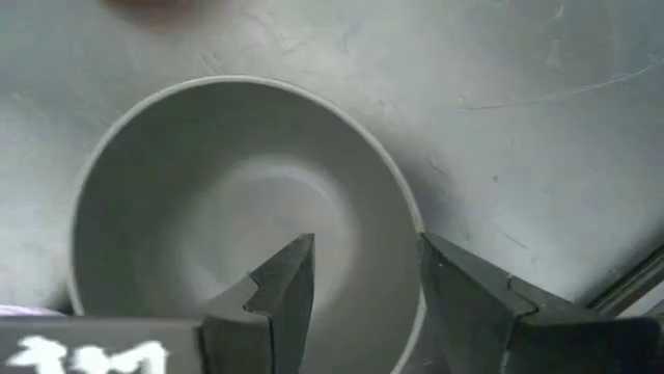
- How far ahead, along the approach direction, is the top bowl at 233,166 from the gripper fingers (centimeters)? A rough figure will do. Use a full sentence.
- Depth-wise, along the approach, the top bowl at 233,166 lies in front of the fingers by 7 centimeters.
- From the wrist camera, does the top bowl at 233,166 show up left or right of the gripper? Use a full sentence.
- From the hand's current position, the top bowl at 233,166 is to the left.
